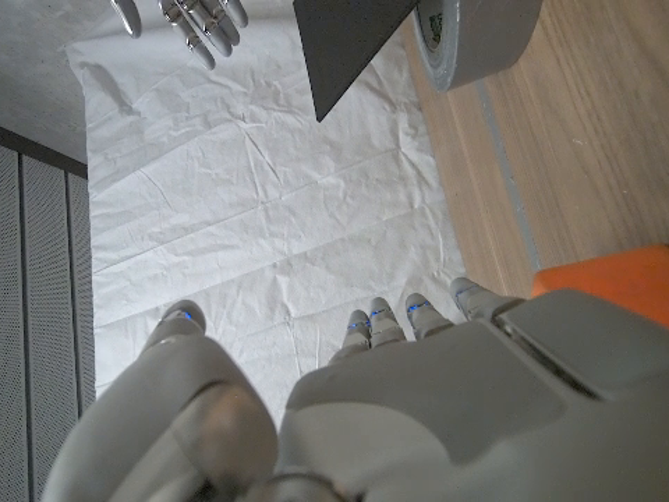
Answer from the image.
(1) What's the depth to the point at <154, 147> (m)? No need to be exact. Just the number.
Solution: 0.74
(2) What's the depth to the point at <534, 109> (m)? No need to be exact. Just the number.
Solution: 0.24
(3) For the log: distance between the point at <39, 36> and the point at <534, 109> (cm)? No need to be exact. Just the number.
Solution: 139
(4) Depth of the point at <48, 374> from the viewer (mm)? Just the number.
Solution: 1136
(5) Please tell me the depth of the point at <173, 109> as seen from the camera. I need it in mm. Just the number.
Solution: 747
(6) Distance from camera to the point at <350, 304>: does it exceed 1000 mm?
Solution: no
